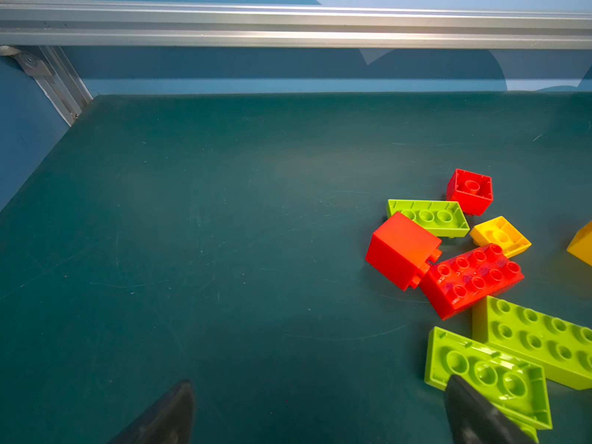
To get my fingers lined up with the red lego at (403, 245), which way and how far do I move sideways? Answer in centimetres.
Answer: 6.1 cm to the right.
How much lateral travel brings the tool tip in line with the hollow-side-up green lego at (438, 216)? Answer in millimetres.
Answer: 105 mm to the right.
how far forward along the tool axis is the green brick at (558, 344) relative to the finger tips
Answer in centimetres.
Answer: 4.3 cm.
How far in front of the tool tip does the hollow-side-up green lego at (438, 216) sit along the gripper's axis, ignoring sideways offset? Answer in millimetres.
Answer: 138 mm.
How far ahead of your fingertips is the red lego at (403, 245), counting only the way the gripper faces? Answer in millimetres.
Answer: 93 mm.
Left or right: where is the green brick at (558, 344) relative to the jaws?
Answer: Right.
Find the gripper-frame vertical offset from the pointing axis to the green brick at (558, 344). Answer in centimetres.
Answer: 2.8 cm down.
